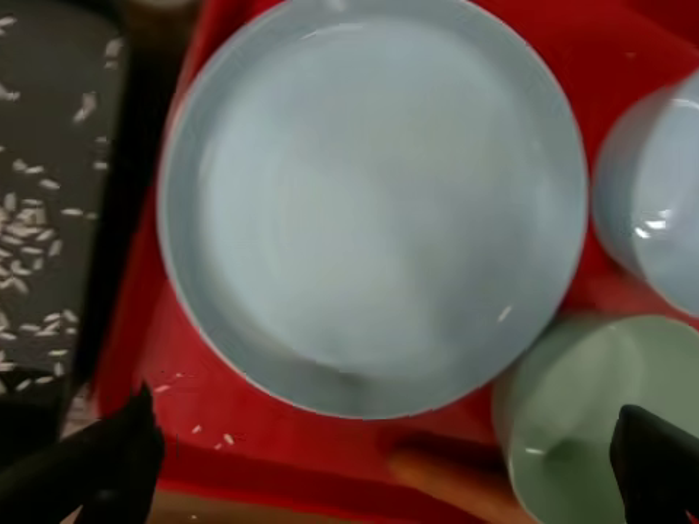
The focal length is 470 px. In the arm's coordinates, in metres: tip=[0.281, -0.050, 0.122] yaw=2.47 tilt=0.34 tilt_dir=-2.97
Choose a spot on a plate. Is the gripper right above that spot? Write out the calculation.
Plate: pixel (373, 204)
Going straight down, the gripper lands at: (320, 279)
Error right in the image ≈ 0.025 m
Error up in the image ≈ 0.035 m
Image right, in the arm's axes = (cos(yaw), sin(yaw)) = (cos(2.47), sin(2.47)) = (-0.783, 0.622)
Image up, in the arm's axes = (-sin(yaw), cos(yaw)) = (-0.622, -0.783)
Move = error right × image right + error up × image up = 0.025 × (-0.783, 0.622) + 0.035 × (-0.622, -0.783) = (-0.041, -0.012) m
Target = tip + move = (0.281, -0.050) + (-0.041, -0.012) = (0.240, -0.062) m
Length of the move = √((-0.041)² + (-0.012)²) = 0.043 m
Lined up (within 0.02 m)? 0.043 ≥ 0.02, so no
